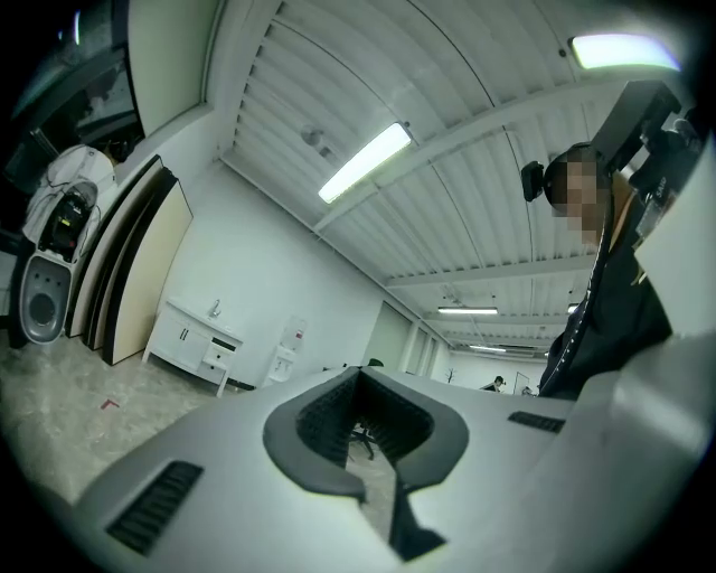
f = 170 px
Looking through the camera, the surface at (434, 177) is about 1.5m away.
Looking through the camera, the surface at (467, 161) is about 1.2m away.
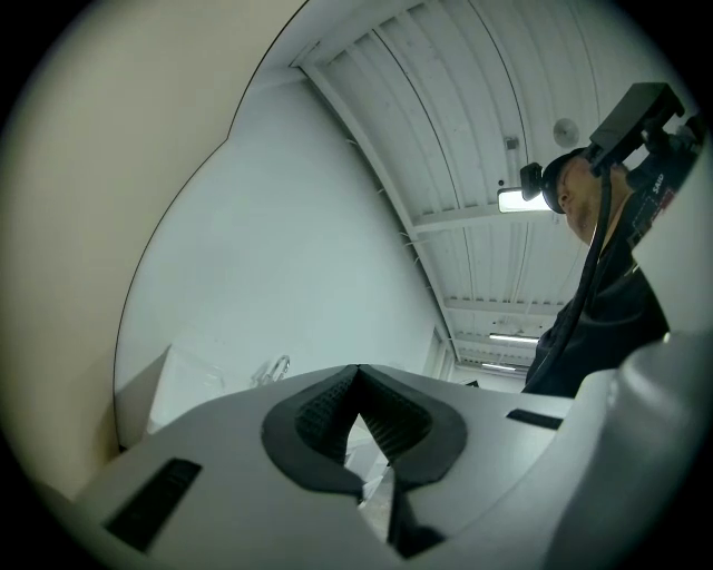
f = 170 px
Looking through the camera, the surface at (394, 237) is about 2.0m away.
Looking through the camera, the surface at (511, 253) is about 1.7m away.
